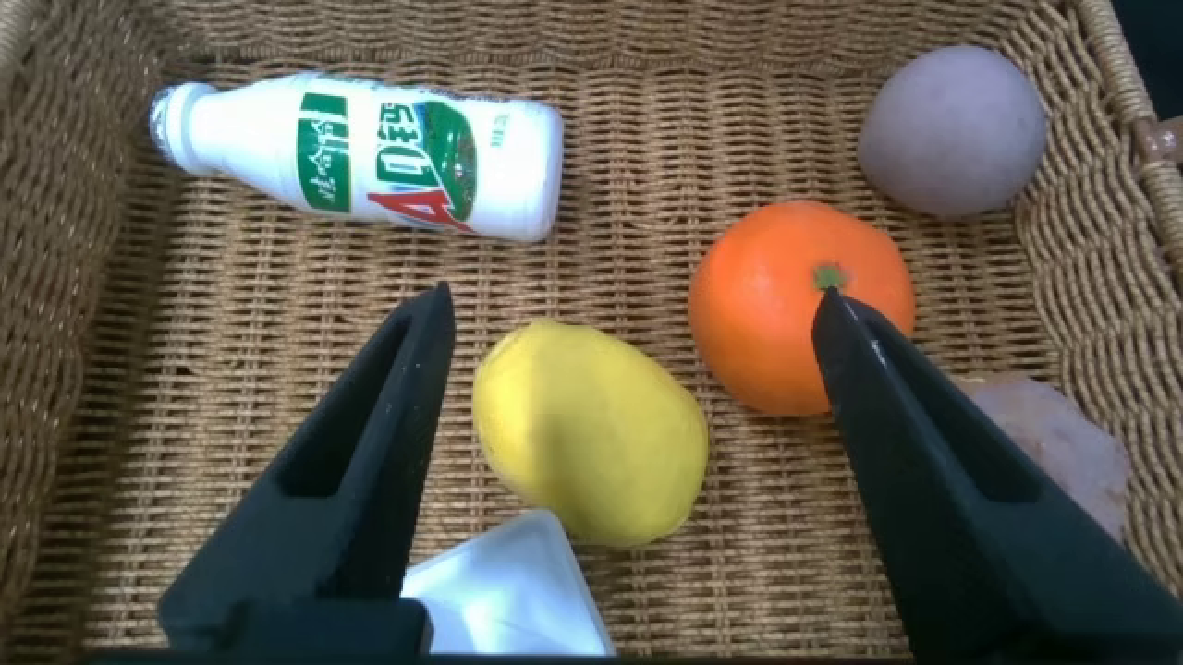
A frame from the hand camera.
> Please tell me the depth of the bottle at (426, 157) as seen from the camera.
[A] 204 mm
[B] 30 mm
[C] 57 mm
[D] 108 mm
A
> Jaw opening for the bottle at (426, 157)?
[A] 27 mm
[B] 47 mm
B
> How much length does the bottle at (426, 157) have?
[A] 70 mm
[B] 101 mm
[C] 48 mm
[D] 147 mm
D
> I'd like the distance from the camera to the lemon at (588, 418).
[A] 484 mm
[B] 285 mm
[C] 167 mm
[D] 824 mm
C
